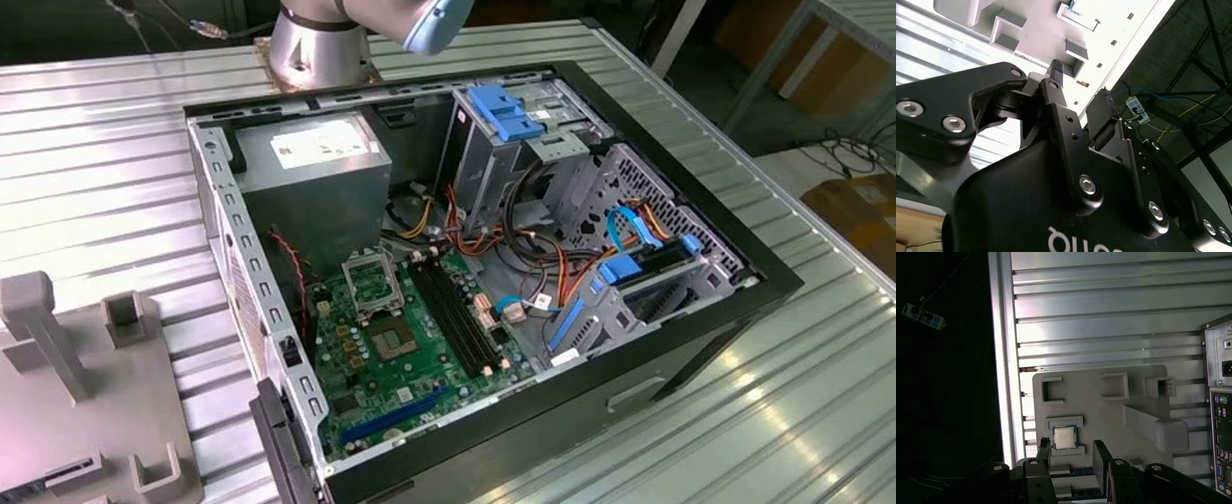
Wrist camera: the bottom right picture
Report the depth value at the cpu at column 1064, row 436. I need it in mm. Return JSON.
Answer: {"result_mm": 320}
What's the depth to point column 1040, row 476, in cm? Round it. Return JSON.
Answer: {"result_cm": 9}
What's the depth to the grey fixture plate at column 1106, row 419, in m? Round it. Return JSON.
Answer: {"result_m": 0.33}
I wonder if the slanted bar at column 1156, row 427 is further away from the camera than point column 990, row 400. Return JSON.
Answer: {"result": false}
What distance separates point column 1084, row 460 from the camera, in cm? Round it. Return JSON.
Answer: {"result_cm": 33}
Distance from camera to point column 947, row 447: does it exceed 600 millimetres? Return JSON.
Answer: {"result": true}
